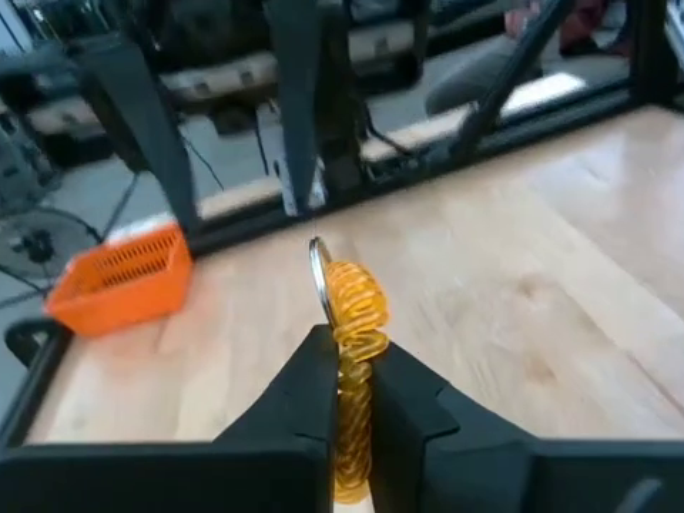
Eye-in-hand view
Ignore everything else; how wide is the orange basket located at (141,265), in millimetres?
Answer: It's about 162 millimetres across.
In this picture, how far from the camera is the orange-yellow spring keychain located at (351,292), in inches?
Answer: It's 3.9 inches away.
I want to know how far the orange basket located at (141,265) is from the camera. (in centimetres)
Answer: 58.4 centimetres or so.
